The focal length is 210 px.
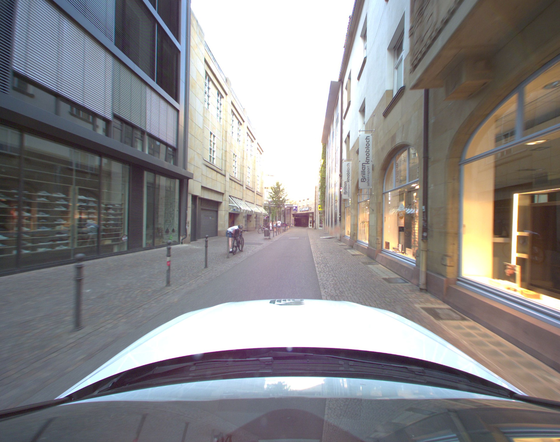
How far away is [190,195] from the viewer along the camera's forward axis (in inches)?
523

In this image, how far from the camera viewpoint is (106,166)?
819cm

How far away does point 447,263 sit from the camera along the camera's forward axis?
3874 millimetres

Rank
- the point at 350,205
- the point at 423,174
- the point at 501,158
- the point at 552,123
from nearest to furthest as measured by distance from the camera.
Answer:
the point at 552,123
the point at 423,174
the point at 501,158
the point at 350,205

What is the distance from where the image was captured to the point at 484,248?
3879 millimetres

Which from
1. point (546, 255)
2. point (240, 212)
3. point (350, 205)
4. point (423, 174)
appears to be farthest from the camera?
point (240, 212)

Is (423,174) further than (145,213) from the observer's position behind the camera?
No

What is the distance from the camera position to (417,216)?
486cm

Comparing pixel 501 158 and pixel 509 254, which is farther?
pixel 501 158

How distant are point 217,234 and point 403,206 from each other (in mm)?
16069

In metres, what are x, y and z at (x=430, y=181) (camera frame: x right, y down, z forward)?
(3.05, -0.79, 4.37)

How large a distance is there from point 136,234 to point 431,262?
10.7m

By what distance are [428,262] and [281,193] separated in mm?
33869

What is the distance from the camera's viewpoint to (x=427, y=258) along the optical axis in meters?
4.44

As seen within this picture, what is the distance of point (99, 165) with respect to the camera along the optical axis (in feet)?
25.7

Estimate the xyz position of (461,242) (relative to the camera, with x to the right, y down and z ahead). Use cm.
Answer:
(330, 42, 389)

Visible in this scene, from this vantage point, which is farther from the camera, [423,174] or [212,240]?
[212,240]

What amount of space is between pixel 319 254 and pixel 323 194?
21425mm

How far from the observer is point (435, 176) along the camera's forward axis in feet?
13.8

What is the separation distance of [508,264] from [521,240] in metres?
0.44

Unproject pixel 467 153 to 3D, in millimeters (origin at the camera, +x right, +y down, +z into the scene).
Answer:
(3429, -1217, 3908)

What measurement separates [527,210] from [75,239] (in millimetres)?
13268

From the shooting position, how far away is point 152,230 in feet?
41.0
